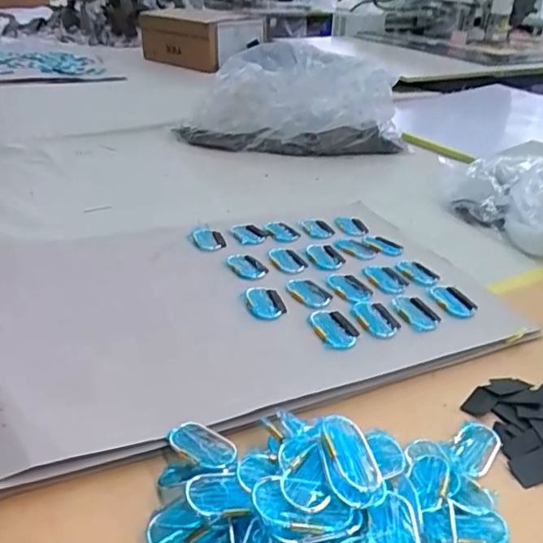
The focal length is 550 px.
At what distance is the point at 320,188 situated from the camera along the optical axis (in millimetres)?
995

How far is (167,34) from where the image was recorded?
1.781 meters

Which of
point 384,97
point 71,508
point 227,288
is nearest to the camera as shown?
point 71,508

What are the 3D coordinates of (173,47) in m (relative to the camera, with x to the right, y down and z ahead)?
(-0.329, -0.752, 1.830)

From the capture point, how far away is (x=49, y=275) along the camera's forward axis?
71.0 cm

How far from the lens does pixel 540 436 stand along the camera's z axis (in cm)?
45.6

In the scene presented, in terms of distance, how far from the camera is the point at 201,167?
100.1 cm

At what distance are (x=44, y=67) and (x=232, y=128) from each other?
2.979 feet

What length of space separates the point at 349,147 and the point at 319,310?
22.57 inches

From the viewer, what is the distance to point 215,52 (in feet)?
5.861

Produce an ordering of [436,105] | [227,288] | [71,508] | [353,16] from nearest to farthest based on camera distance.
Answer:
[71,508] < [227,288] < [436,105] < [353,16]

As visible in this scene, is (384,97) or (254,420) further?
(384,97)

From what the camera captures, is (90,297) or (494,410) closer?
(494,410)

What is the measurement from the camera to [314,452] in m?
0.340

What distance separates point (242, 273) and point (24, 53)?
138.4 centimetres

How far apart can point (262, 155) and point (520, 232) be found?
51.0 centimetres

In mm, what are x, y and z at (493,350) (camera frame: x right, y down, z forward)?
(228, 81, 559)

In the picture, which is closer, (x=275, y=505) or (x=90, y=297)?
(x=275, y=505)

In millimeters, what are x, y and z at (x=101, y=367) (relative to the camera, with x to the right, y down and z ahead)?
(-241, 135, 771)

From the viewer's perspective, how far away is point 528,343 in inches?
22.62

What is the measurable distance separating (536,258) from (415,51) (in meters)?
1.499

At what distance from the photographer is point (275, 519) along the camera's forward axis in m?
0.306

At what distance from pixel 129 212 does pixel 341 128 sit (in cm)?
43.1
